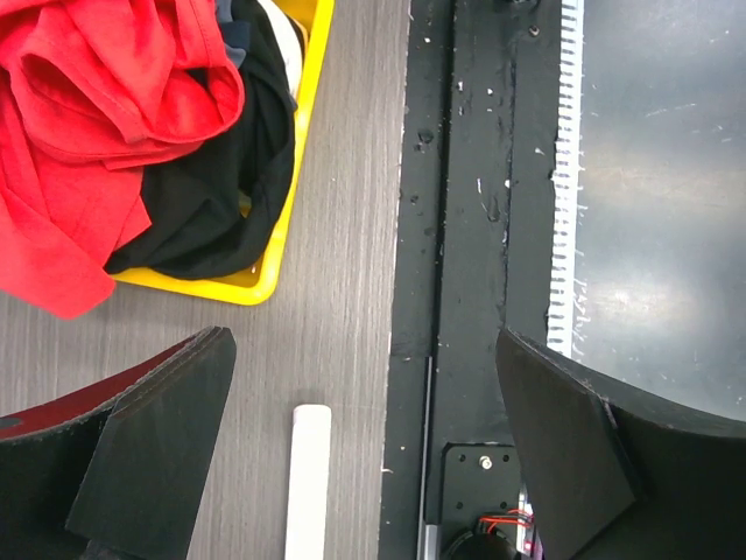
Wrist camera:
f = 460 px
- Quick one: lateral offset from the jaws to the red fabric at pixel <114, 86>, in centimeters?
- Probably 12.0 cm left.
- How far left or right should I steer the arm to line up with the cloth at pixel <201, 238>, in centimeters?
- Approximately 10.4 cm left.
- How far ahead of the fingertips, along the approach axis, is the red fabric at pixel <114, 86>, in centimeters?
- Roughly 13.0 cm ahead of the tips.
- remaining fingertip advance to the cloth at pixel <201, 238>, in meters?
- 0.123 m more.
